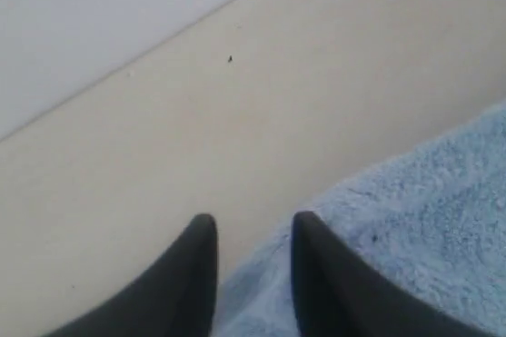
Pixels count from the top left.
gripper tip distance to the towel near [437, 223] (centimeters): 16.0
